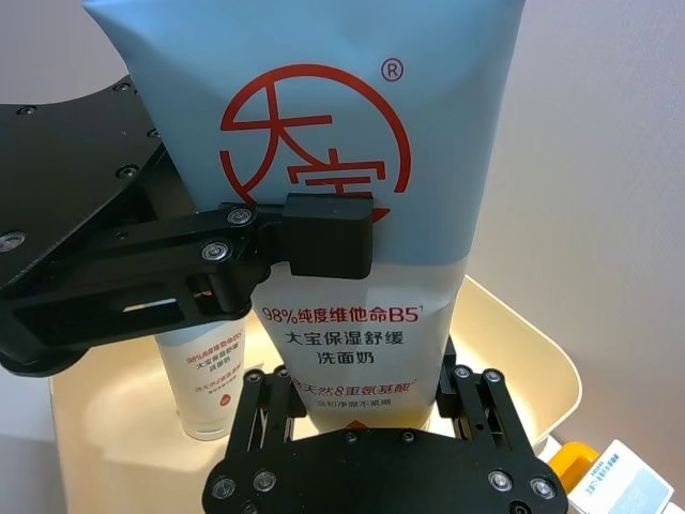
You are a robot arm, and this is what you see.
Prompt: Has the spot at column 47, row 36 got more than 1000 mm of space between it and the camera? True or false?
Response: false

Prompt: Is the spot at column 394, row 141 nearer to the camera than the spot at column 504, row 302, or the other way round?
Response: the spot at column 394, row 141

Prompt: between the spot at column 140, row 269 and the spot at column 364, row 288 which is further from camera
Response: the spot at column 364, row 288

Prompt: Along the viewing direction, how far away is the spot at column 375, row 88?
Response: 75 mm

Prompt: camera to the spot at column 329, row 136 distance pls
Response: 82 mm

